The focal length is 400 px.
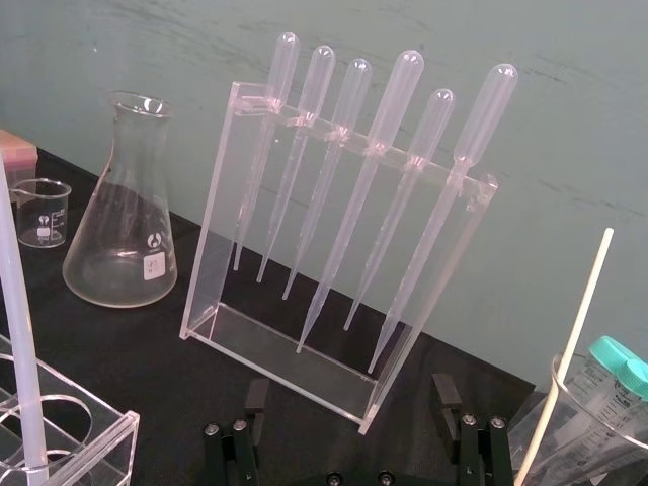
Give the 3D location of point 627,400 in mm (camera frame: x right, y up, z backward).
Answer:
(177, -89, -234)

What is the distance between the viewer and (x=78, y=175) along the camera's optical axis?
1.574 feet

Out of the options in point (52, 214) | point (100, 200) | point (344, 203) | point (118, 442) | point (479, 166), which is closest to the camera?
point (118, 442)

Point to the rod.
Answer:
(18, 335)

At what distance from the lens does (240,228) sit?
0.28 metres

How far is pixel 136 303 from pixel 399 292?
0.20 metres

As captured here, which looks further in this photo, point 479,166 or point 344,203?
point 344,203

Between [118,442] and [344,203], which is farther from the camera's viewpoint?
[344,203]

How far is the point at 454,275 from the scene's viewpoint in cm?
63.9

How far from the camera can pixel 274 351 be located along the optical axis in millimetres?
314

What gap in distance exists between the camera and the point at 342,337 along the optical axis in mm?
358

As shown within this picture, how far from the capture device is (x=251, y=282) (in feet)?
1.30

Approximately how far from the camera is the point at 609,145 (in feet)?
1.69

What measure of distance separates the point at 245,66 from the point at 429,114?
538mm

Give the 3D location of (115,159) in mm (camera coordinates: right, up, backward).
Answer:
(-147, 62, -274)

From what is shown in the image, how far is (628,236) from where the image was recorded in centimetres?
54.0

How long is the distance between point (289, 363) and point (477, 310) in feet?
1.42

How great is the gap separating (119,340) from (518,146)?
536 millimetres
